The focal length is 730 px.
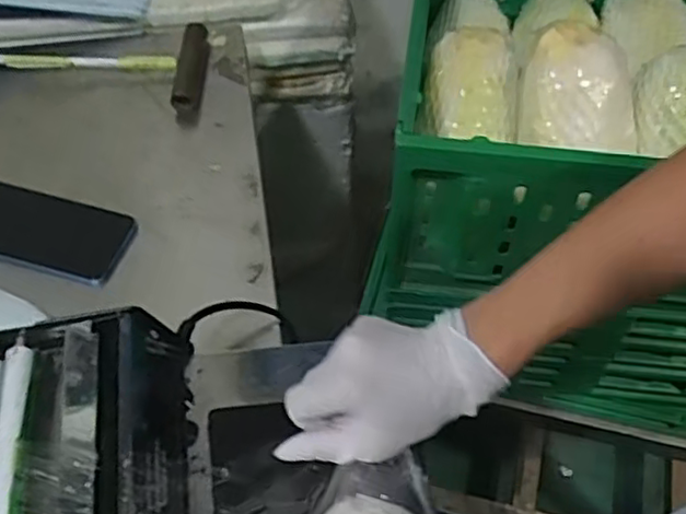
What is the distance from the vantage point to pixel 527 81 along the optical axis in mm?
600

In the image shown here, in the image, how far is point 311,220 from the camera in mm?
1148

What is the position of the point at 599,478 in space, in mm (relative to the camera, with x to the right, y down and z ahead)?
(464, 401, 1283)

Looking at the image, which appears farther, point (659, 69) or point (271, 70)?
point (271, 70)

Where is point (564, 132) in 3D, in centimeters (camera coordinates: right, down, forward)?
(18.4, -10.3, 60.2)

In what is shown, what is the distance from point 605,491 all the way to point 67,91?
108.1 centimetres

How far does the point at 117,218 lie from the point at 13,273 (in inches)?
3.90

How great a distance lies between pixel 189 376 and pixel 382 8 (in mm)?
981

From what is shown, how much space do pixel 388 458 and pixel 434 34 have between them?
0.55 meters

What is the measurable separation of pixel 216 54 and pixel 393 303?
34.8 centimetres

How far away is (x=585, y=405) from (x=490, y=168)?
380mm

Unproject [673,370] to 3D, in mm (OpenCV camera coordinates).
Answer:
(332, 114, 712)

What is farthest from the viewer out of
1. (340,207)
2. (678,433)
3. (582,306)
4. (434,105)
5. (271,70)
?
(340,207)

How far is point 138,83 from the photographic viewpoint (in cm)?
78.5

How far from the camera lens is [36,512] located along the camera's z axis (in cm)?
37.3

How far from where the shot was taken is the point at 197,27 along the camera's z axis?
816mm

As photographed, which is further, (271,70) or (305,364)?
(271,70)

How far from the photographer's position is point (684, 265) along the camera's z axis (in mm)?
393

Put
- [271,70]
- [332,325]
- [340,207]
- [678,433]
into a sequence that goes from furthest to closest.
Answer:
[332,325] → [340,207] → [271,70] → [678,433]

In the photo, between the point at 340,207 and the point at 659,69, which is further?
the point at 340,207

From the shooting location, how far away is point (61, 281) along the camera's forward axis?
64.0cm

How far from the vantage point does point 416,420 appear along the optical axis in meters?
0.42

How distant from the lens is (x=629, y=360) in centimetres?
70.6
